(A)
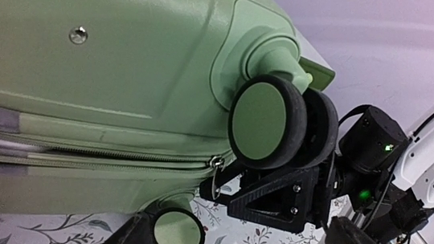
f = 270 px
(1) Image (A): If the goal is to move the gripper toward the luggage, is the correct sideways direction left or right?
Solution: left
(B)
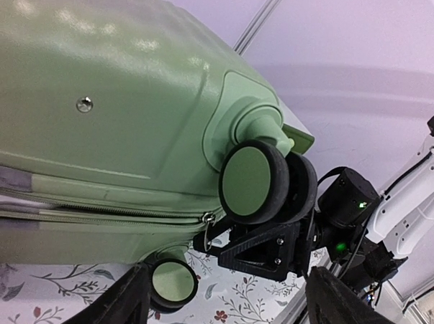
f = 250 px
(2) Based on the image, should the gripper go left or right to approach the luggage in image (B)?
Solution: left
